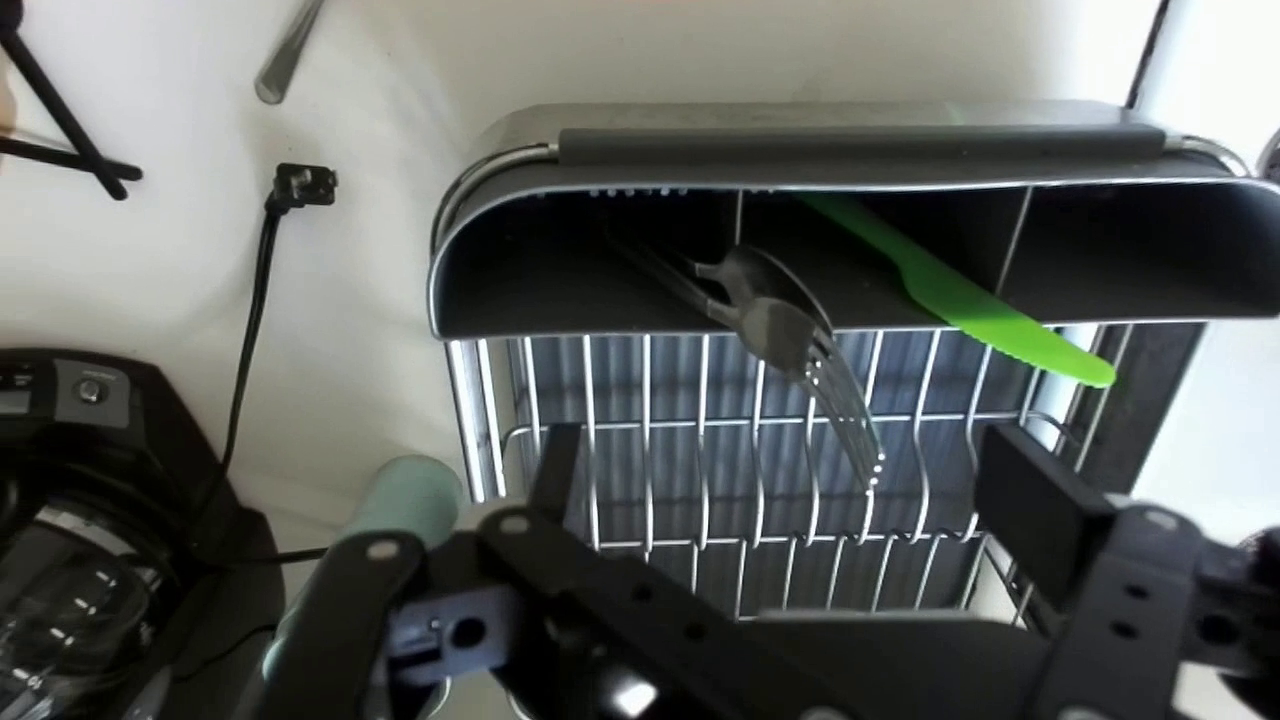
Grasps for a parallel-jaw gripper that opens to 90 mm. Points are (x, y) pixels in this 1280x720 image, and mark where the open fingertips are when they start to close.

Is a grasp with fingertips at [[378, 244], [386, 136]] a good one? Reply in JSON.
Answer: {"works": false, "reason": "misses"}

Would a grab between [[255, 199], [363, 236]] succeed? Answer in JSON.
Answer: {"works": false, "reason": "slips"}

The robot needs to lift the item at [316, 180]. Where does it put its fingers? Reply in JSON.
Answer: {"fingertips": [[265, 166], [365, 190]]}

